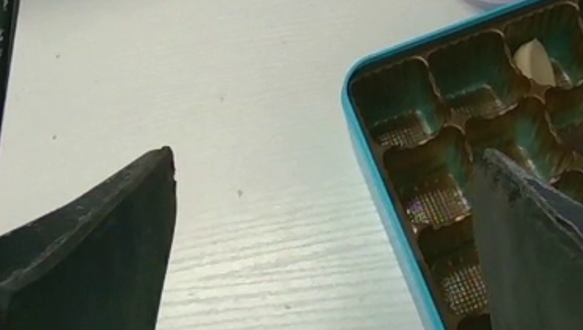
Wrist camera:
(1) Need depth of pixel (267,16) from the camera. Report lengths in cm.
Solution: roughly 43.6 cm
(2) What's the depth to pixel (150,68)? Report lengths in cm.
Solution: roughly 43.7 cm
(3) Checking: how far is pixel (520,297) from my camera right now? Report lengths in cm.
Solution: roughly 11.0 cm
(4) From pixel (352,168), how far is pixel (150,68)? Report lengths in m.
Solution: roughly 0.150 m
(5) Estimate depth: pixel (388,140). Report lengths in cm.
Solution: roughly 35.5 cm
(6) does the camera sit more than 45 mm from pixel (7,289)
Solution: yes
